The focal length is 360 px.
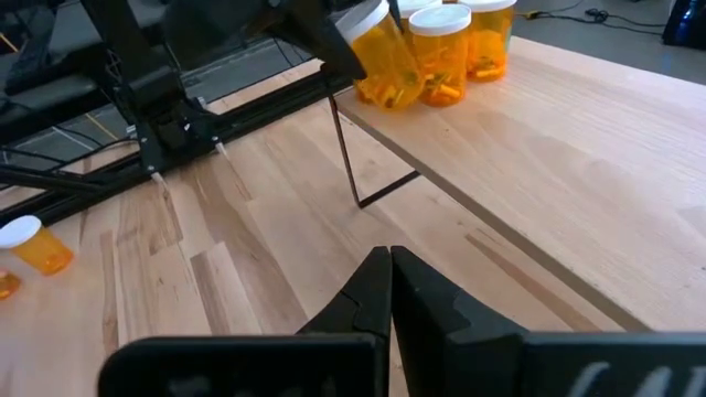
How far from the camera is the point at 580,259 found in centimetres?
17.3

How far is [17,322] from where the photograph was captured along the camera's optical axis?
0.402 metres

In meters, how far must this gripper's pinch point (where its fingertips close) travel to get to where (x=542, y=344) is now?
0.075

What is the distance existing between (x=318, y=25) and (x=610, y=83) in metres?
0.224

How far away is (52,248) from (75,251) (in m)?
0.034

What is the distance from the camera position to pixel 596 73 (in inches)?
11.26

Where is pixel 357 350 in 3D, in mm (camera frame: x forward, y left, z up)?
(34, 0, -15)

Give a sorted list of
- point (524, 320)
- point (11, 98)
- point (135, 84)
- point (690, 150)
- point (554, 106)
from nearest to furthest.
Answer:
point (690, 150) → point (554, 106) → point (524, 320) → point (135, 84) → point (11, 98)

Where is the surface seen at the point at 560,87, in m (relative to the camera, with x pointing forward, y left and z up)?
(0.280, -0.157, 0.087)

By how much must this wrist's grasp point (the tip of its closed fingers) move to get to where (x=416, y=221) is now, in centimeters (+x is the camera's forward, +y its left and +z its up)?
(29.6, -5.3, -0.7)

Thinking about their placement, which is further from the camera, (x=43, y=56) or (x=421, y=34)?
(x=43, y=56)

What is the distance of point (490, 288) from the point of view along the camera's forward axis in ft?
1.083

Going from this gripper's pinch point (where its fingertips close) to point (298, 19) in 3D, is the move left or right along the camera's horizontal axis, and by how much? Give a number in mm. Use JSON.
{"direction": "left", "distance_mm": 50}

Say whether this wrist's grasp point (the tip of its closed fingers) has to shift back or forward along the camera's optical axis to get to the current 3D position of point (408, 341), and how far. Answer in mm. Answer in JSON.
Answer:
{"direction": "back", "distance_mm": 26}

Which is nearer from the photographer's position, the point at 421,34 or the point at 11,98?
the point at 421,34

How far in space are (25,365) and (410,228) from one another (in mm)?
417

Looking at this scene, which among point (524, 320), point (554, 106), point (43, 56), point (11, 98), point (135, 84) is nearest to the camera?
point (554, 106)

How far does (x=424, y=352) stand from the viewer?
0.230 ft

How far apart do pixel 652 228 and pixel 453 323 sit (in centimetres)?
17.5

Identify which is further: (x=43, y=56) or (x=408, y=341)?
(x=43, y=56)

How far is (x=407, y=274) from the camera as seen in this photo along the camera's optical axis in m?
0.084

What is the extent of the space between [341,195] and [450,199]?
13.5 centimetres

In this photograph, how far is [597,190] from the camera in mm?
202

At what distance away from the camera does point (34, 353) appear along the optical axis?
367 millimetres

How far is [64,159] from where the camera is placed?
2.159 ft

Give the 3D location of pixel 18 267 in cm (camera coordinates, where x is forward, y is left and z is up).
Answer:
(46.9, 45.2, -9.1)

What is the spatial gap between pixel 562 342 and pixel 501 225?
6.94 inches
